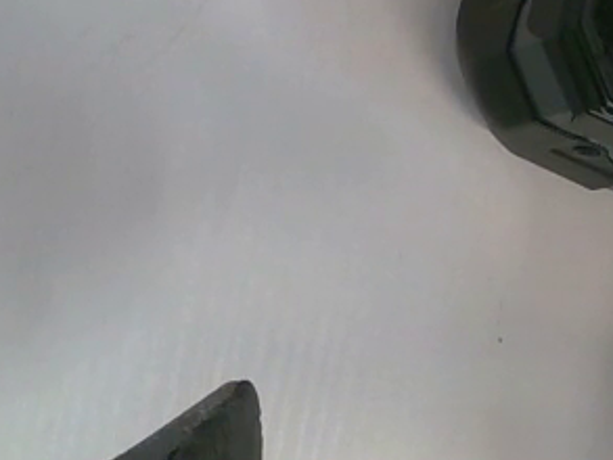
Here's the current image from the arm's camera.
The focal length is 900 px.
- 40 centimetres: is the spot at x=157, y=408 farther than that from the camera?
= no
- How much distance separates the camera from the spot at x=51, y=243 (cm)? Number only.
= 17.6
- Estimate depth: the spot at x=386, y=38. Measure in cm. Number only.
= 20.5
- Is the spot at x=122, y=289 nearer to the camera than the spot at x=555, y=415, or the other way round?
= spot at x=122, y=289
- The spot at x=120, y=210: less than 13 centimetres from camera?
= no
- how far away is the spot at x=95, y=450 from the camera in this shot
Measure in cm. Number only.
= 17.7
